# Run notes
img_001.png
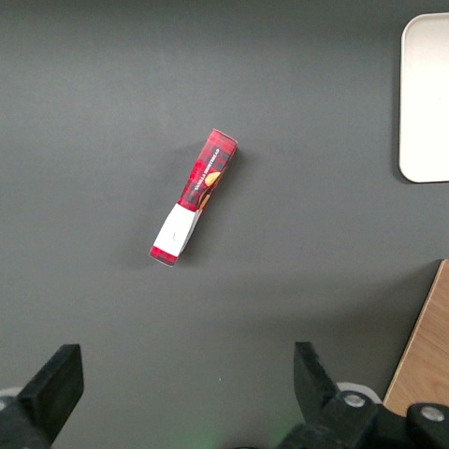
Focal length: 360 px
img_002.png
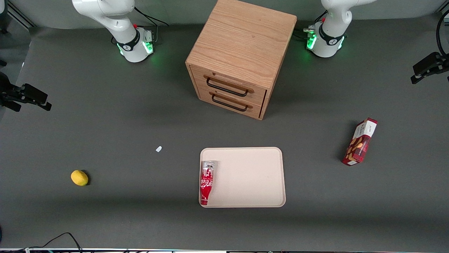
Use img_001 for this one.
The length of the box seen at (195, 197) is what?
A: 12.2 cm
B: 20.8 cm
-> B
